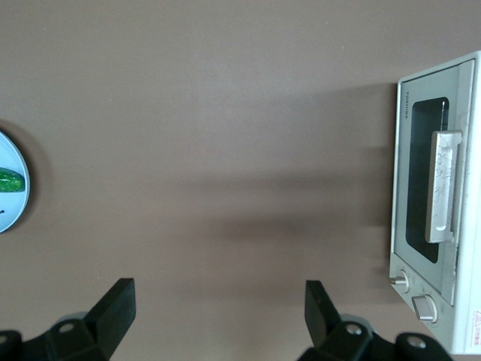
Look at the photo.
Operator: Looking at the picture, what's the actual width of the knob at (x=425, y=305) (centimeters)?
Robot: 2.7 centimeters
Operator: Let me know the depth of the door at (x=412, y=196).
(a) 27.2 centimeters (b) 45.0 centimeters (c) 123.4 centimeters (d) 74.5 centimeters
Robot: b
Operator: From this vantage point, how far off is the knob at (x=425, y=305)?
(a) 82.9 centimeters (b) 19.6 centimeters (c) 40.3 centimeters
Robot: c
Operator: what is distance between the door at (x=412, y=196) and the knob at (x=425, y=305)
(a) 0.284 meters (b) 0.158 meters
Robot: b
